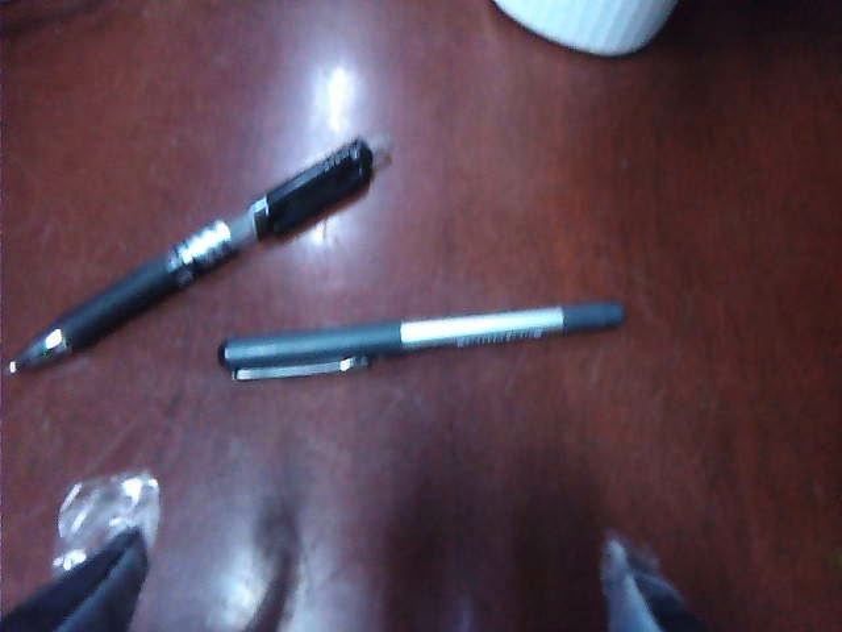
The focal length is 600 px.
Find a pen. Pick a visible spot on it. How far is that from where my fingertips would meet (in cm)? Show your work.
Where the fingertips would meet: at (373, 557), depth ≈ 9.5 cm
Pen: at (337, 349), depth ≈ 19.5 cm
Ahead = object depth − fingertip depth = 19.5 − 9.5 = 10.0 cm
Right of the fingertips ≈ -2.2 cm
Down from the fingertips ≈ -2.7 cm
Total distance = √(ahead² + right² + down²) = √(10.0² + (-2.2)² + (-2.7)²) = 10.6 cm
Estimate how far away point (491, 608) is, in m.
0.177
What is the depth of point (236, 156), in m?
0.235
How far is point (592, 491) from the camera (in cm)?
19.2
